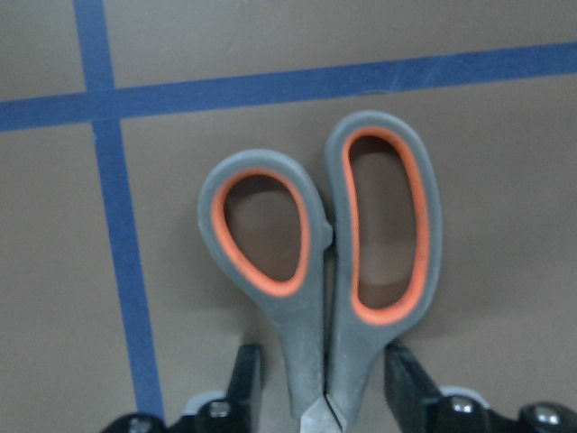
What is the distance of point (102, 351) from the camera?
159mm

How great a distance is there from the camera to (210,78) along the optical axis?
14.5 centimetres

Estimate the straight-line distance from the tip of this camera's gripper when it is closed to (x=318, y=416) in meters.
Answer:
0.017

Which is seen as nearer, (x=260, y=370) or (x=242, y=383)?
(x=242, y=383)

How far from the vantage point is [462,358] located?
6.05 inches

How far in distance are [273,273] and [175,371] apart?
5.4cm

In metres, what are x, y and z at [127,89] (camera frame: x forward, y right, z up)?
(0.146, -0.057, 0.045)

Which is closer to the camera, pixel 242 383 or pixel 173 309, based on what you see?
pixel 242 383

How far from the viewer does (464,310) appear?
5.96 inches

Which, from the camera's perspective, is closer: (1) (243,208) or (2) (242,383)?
(2) (242,383)

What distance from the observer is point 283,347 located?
0.149m

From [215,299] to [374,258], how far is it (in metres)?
0.060

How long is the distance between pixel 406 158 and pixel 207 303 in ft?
0.289

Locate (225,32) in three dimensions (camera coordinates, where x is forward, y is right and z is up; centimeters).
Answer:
(14.3, -2.2, 6.3)

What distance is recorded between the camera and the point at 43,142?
0.150 meters

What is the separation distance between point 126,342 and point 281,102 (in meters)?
0.106

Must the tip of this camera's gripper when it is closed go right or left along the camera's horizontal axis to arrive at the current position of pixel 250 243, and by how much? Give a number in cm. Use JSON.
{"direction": "left", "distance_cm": 2.6}

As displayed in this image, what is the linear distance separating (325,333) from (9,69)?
5.77 inches

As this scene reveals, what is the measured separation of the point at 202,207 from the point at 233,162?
1.9 centimetres

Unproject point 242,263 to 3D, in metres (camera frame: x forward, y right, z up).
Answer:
(0.145, -0.016, -0.016)

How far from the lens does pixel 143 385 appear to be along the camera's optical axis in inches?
6.29

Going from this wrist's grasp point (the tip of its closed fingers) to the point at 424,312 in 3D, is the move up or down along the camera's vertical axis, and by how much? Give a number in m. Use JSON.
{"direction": "up", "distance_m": 0.024}

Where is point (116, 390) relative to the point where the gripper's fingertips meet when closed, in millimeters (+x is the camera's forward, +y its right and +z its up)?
(0, -79, -8)

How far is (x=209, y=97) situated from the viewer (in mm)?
145

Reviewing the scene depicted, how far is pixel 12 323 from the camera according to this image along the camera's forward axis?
0.159 metres
